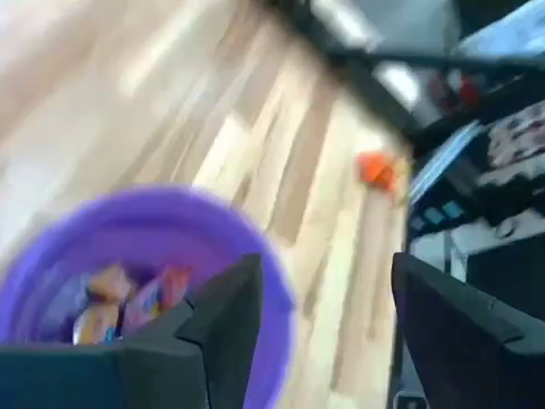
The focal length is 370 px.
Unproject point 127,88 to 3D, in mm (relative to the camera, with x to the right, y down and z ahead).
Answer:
(-133, -107, 349)

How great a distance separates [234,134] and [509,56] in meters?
0.405

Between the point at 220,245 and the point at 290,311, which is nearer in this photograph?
the point at 290,311

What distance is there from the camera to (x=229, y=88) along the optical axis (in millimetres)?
426

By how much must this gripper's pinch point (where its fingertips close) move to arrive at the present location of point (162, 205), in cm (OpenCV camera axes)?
(-8.6, -2.0, 12.6)

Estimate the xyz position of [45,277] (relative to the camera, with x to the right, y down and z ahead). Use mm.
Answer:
(-101, 33, 170)

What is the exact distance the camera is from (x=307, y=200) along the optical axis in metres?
0.444

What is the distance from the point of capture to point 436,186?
69.3 centimetres

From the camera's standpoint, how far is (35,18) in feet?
1.047

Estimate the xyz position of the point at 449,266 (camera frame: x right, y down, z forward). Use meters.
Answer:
(1.211, 0.424, 2.431)

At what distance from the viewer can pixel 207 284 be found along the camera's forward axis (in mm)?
84

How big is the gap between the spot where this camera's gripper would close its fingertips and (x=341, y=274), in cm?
34.3

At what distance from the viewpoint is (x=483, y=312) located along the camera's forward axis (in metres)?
0.065

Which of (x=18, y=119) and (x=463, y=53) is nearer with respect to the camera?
(x=18, y=119)

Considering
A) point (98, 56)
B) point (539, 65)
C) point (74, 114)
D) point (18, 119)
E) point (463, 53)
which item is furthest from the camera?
point (463, 53)

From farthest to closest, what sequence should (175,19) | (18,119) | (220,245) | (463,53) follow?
(463,53) > (175,19) > (18,119) > (220,245)

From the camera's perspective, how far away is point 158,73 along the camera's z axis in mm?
375

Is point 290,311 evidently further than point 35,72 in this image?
No

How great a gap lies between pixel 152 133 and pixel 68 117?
0.068m

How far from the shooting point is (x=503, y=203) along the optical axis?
27.37 inches

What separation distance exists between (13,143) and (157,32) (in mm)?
188

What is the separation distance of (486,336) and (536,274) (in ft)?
7.377

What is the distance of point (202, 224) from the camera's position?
0.829 ft

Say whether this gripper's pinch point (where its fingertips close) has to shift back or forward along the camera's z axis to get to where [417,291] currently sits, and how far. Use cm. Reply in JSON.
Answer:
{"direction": "back", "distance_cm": 2.3}

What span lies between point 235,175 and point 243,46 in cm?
18.3

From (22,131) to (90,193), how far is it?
6.4cm

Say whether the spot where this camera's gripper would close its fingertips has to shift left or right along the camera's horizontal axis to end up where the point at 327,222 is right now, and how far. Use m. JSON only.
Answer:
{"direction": "right", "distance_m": 0.051}
